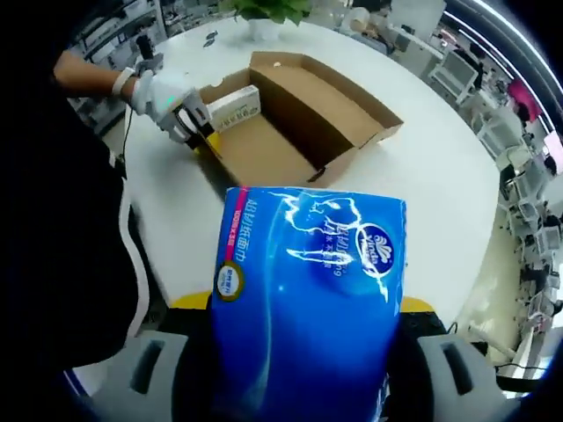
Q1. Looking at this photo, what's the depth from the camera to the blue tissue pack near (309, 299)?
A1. 0.07m

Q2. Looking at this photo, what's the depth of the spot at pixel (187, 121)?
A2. 0.24m

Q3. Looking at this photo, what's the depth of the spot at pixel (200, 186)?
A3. 0.30m

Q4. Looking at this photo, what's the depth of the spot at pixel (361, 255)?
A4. 0.07m

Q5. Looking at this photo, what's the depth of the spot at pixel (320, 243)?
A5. 0.08m

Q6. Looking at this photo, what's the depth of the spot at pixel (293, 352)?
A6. 0.06m

